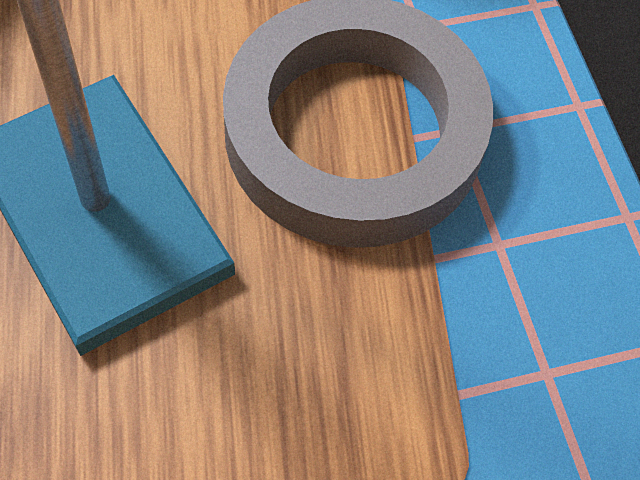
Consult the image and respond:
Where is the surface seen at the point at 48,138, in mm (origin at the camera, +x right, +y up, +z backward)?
(-113, 42, -433)

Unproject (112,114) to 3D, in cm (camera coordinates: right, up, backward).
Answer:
(-8.7, 5.3, -44.0)

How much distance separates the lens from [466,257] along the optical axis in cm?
43.5

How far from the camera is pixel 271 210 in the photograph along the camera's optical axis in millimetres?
431

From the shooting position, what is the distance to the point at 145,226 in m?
0.417

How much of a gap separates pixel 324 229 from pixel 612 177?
0.435ft

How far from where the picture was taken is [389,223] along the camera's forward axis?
41.8cm

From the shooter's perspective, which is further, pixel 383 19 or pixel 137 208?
pixel 383 19

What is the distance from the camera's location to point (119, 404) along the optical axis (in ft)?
1.307

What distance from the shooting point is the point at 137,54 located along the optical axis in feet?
1.552

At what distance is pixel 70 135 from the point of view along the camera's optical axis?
369 mm

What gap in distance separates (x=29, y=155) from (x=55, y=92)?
0.296 ft

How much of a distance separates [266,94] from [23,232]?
114 mm

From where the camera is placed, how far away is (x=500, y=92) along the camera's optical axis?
0.475 m

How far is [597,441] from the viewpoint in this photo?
1.319 feet

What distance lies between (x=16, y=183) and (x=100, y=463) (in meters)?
0.119

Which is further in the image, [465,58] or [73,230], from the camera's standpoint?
[465,58]

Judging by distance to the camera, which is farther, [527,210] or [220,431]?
[527,210]

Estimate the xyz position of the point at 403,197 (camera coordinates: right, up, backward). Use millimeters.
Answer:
(33, 17, -418)
